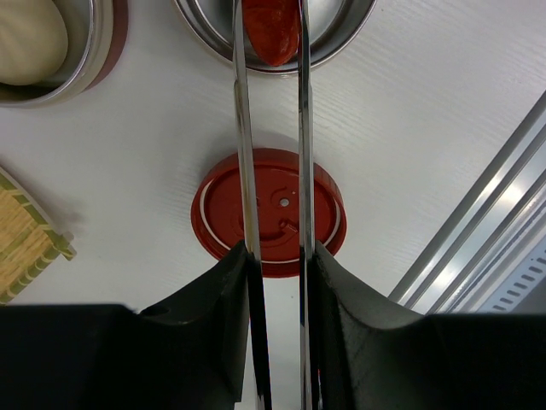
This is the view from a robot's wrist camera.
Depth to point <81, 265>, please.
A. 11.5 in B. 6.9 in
A.
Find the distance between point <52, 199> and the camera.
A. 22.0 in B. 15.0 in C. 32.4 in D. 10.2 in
D.
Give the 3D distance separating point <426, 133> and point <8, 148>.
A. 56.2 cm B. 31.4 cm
B.
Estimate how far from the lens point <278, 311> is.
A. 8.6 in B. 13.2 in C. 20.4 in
B.
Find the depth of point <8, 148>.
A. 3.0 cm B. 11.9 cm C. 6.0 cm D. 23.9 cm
D.
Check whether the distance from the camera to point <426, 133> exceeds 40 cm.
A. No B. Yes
A.
